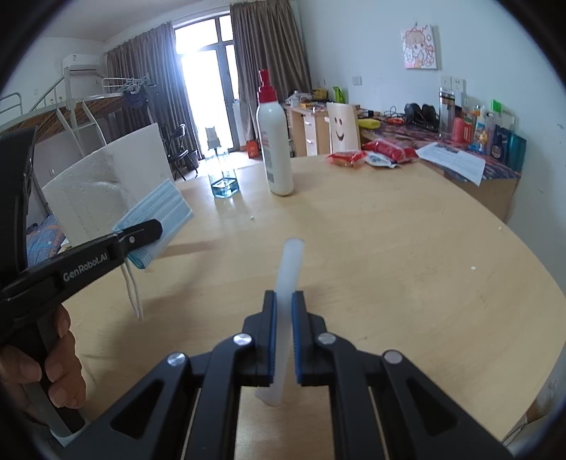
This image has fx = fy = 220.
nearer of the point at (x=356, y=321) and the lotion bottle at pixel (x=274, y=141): The point at (x=356, y=321)
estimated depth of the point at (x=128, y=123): 261.0 centimeters
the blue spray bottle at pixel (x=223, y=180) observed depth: 35.0 centimeters
